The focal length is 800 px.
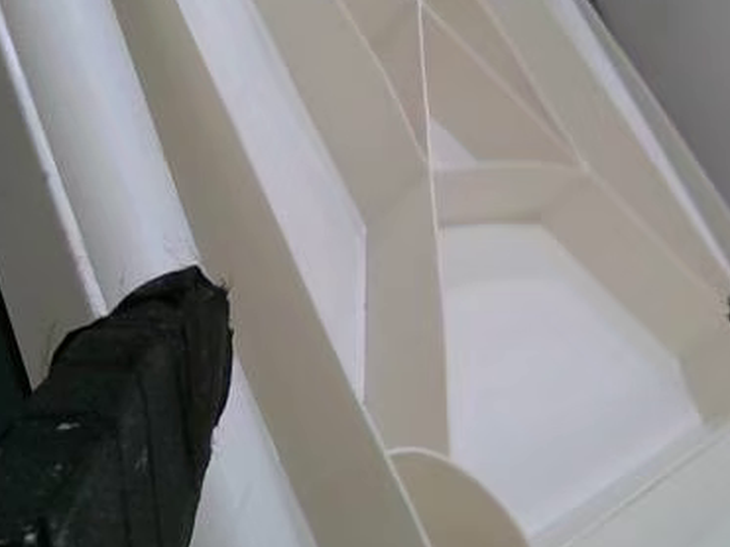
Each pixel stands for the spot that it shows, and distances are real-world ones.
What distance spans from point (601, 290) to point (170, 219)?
20.6 cm

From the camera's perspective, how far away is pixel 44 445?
0.224 ft

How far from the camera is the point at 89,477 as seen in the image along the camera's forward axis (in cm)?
6.6

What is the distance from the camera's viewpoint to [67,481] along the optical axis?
65mm

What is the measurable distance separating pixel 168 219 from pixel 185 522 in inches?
2.74

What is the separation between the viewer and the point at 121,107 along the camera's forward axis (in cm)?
15.2

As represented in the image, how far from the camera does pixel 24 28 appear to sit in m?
0.150

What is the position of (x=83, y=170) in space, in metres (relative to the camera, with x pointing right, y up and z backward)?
(-0.049, 0.018, -0.141)

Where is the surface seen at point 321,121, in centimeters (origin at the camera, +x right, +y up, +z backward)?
(-1.3, 4.5, -23.4)

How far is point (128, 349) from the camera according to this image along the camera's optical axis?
8.1 centimetres

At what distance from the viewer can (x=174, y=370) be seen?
8.6cm

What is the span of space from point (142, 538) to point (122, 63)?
0.353 ft

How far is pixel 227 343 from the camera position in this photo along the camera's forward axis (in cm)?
10.8

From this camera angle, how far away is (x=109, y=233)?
139 millimetres

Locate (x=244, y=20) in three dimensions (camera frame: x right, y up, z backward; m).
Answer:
(-0.036, 0.077, -0.240)

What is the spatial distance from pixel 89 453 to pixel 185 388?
0.91 inches
